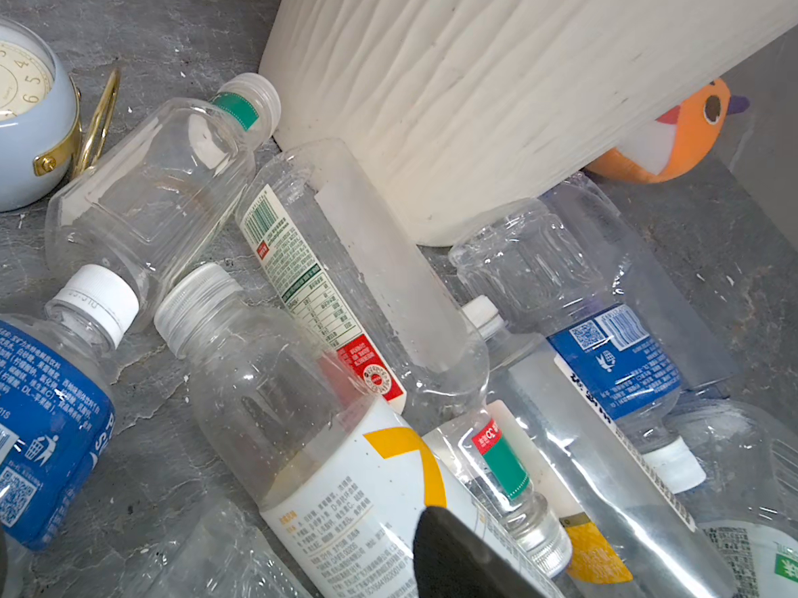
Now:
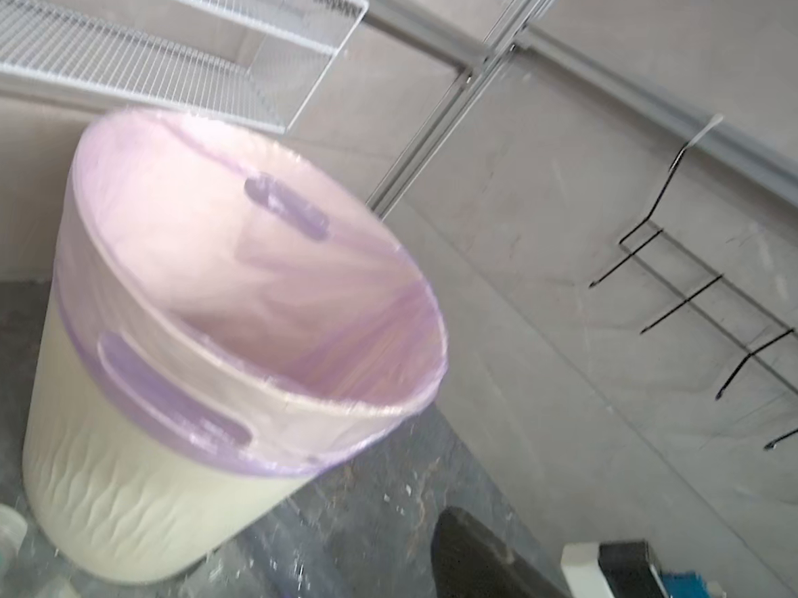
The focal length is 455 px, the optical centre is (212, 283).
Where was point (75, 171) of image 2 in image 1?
out of view
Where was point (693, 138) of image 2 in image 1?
out of view
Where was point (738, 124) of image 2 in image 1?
out of view
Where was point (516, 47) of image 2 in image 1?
out of view
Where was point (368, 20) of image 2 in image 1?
out of view
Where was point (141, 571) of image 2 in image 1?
[414, 205]
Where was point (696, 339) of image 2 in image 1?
out of view
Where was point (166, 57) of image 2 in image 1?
out of view
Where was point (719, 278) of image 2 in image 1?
out of view
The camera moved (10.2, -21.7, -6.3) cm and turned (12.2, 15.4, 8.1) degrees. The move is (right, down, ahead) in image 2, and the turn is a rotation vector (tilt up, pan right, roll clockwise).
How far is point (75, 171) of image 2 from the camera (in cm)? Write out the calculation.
Same point in image 1: out of view, so can't triangulate
Depth by eye ≈ 24.4 cm
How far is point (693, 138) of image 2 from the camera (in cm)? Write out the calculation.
Same point in image 1: out of view, so can't triangulate
Depth by eye ≈ 53.2 cm
